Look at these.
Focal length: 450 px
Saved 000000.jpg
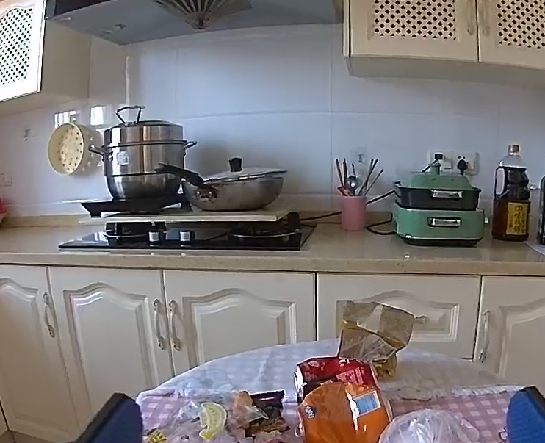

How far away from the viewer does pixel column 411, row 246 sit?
119.6 centimeters.
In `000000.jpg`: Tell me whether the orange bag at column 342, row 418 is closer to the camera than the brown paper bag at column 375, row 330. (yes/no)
Yes.
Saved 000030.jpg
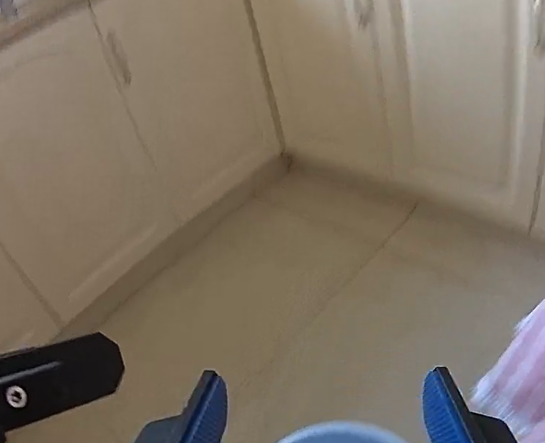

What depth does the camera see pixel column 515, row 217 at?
95.9 centimeters.
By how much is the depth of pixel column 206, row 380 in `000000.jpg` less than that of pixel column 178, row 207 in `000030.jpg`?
59.7 centimeters.
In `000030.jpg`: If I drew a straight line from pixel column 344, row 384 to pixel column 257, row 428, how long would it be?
20.0 centimeters.
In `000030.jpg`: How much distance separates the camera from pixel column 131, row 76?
101.2 centimeters.
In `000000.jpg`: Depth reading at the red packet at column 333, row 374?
56.2 centimeters.
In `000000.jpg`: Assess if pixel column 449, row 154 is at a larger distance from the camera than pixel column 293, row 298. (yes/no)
Yes.
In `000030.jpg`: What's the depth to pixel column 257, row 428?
83.7 centimeters.
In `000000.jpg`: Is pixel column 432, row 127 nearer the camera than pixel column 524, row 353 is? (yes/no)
No.
